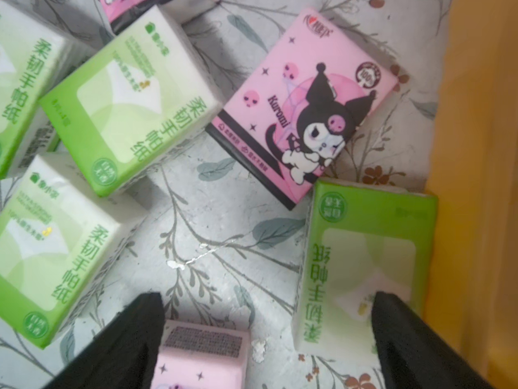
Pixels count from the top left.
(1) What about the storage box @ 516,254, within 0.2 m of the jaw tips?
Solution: Yes
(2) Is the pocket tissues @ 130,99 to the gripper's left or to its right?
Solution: Confirmed: left.
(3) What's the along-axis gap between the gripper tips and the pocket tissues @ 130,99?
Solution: Roughly 0.062 m.
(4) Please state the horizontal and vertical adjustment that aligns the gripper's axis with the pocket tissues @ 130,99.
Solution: Move 0.064 m left and 0.052 m up.
